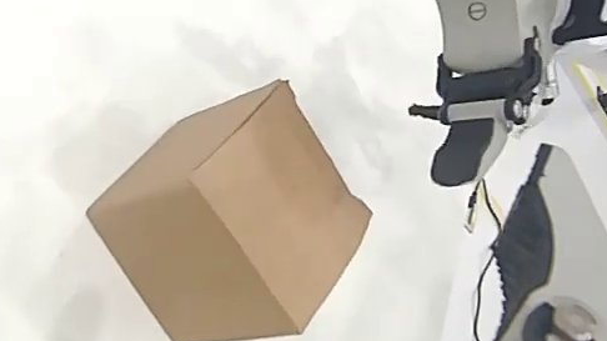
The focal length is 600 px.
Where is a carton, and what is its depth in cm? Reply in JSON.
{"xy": [232, 232], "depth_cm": 23.3}
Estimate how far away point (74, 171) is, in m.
0.281
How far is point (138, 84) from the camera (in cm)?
32.6
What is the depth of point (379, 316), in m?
0.415
